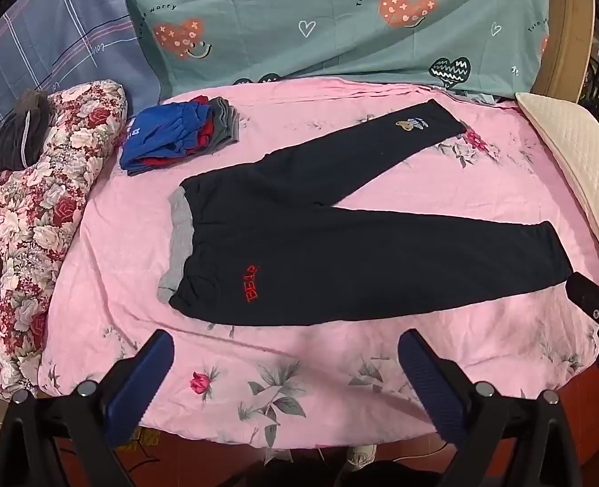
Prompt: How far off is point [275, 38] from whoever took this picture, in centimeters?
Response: Around 54.8 cm

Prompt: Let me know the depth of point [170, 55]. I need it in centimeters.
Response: Around 57.0 cm

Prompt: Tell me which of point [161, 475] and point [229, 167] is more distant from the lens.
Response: Point [161, 475]

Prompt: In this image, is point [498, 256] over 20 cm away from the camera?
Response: Yes

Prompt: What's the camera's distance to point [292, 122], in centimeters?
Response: Around 55.6 cm

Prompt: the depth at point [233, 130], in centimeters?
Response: Around 54.5 cm

